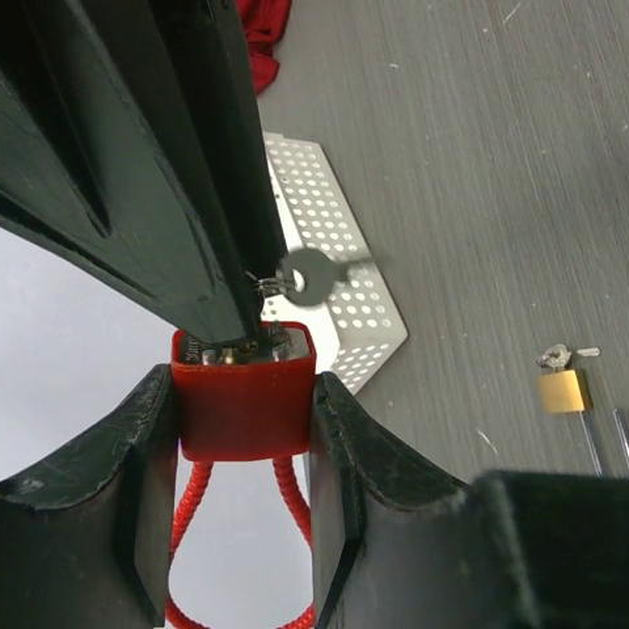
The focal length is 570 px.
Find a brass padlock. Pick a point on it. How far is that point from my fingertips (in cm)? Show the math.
Where the fingertips would meet: pixel (237, 386), depth ≈ 14.9 cm
Brass padlock: pixel (561, 385), depth ≈ 35.9 cm
Ahead = object depth − fingertip depth = 35.9 − 14.9 = 21.0 cm
Right of the fingertips ≈ 20.3 cm
Down from the fingertips ≈ 2.5 cm
Straight-line distance = √(ahead² + right² + down²) = √(21.0² + 20.3² + 2.5²) = 29.3 cm
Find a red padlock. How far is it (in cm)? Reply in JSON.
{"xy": [241, 387], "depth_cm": 12.7}
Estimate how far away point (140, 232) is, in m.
0.112
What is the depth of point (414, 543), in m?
0.049
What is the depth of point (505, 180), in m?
0.407
